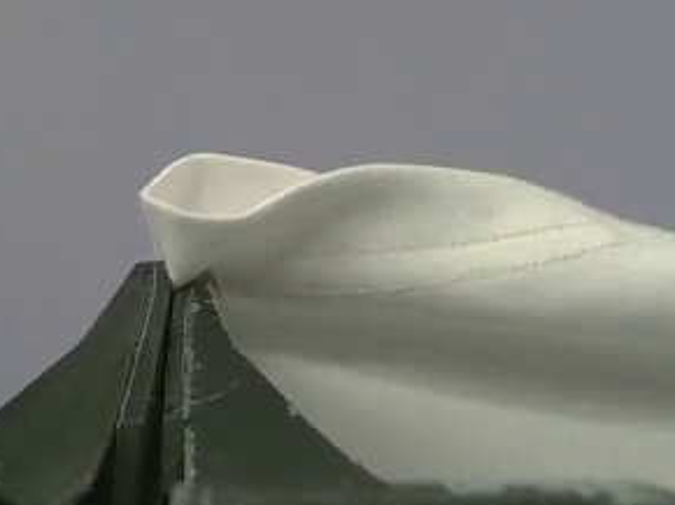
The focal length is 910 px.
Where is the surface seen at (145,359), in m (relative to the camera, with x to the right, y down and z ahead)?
(-0.022, 0.012, 0.103)

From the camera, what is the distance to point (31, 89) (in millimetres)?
336

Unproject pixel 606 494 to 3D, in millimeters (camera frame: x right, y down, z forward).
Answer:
(10, 9, 37)

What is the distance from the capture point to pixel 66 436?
81 millimetres

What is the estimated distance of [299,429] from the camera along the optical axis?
87 millimetres

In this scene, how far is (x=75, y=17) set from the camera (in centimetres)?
32.8

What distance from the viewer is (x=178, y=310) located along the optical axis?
0.122 m

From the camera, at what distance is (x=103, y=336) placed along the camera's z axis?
0.358ft

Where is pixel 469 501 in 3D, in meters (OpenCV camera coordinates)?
(0.005, 0.009, 0.036)

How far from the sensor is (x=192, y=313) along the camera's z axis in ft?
0.393

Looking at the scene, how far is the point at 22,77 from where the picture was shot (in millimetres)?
335

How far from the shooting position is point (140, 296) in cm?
12.6
